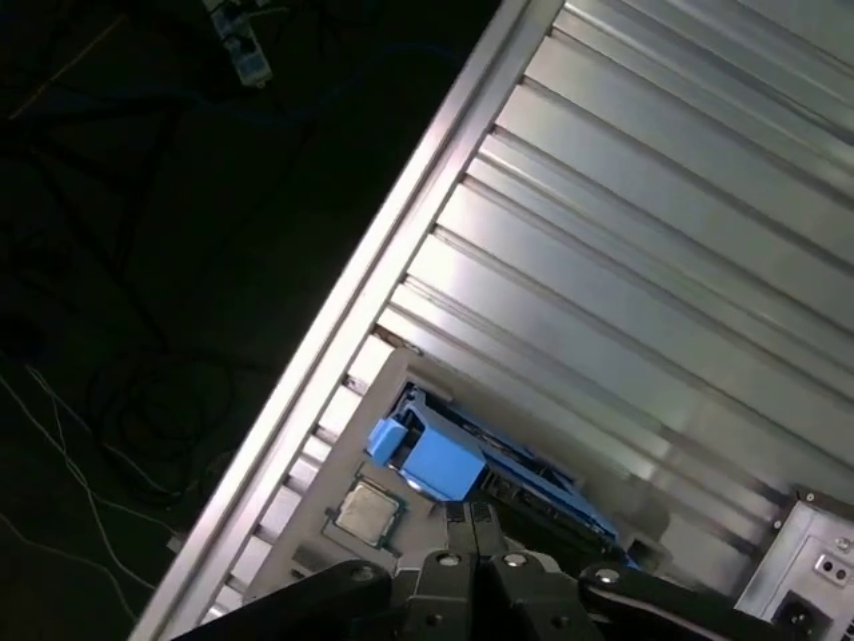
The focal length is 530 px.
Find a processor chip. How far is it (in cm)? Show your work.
Location: (368, 510)
Edges: (344, 499), (391, 527)
Size in the image = sqrt((391 - 344)^2 + (527 - 499)^2) = 55 px
Physical size ≈ 3.5 cm
Depth = focal length * physical size / size in the image = 530 * 3.5 / 55 = 33.7 cm
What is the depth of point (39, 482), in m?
1.211
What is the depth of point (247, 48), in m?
1.200
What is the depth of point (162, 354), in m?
1.202
